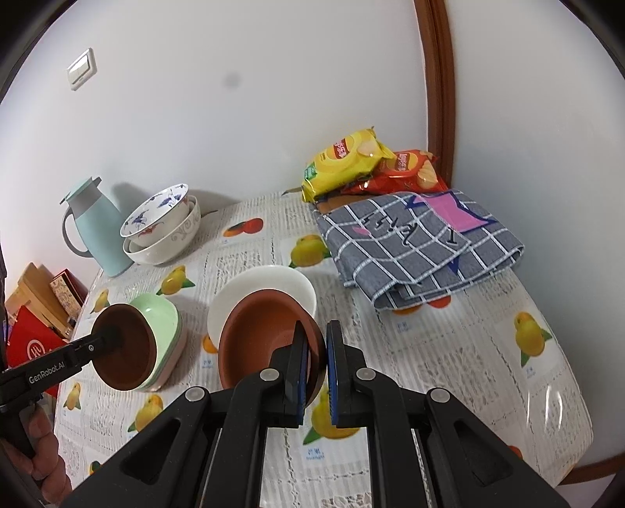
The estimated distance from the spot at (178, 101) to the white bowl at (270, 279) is 44 cm.
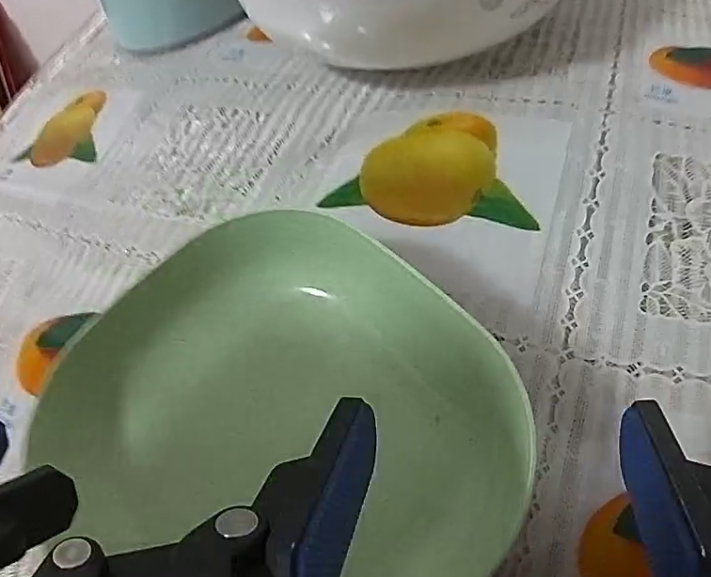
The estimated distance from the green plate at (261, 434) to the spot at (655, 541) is 13 cm.
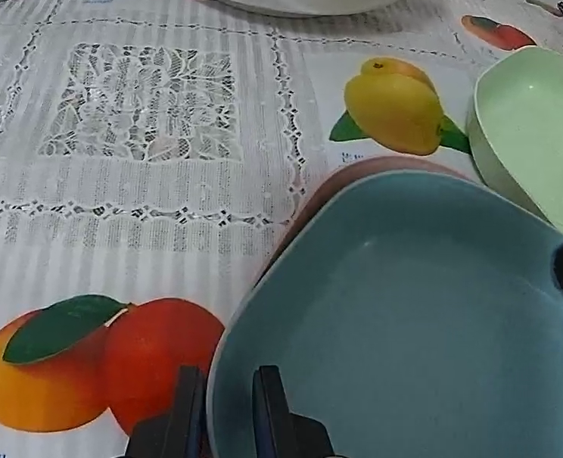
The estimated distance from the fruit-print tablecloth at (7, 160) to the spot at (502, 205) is 19 cm.
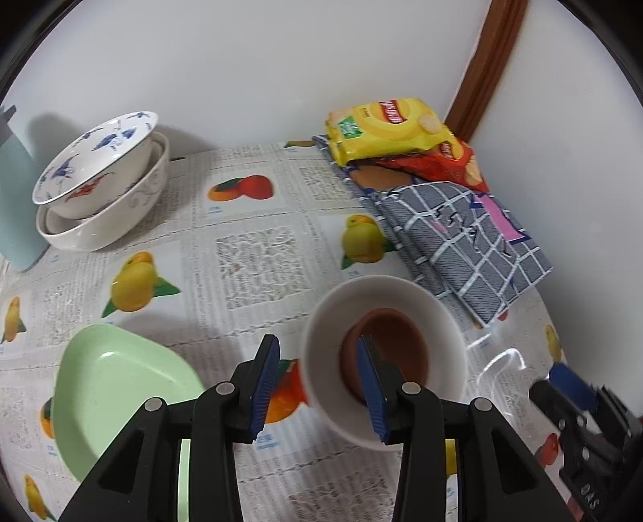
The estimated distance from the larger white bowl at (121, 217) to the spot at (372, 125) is 32 cm.
